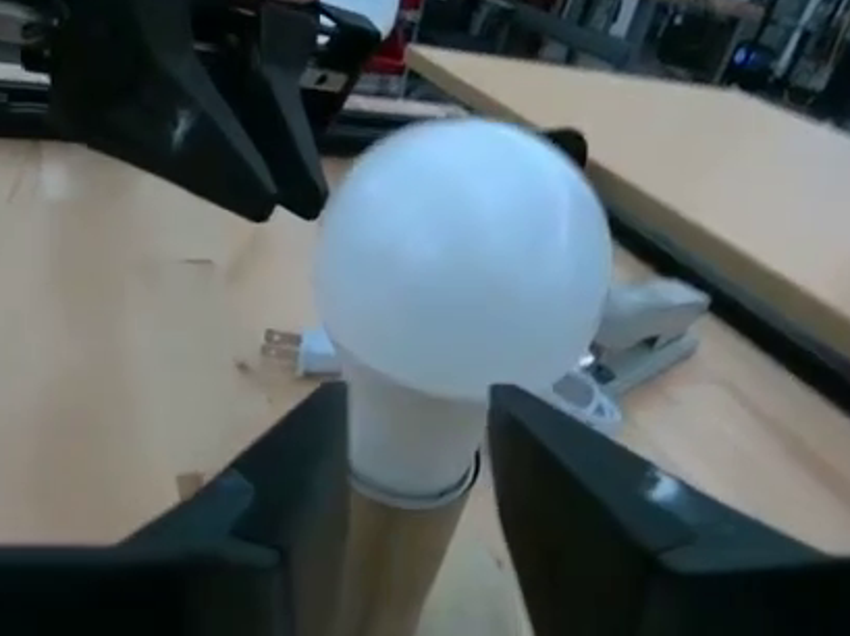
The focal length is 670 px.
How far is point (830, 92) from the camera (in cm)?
485.6
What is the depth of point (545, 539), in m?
0.08
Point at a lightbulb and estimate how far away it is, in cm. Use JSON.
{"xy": [462, 275], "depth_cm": 11.5}
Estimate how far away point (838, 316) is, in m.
0.44
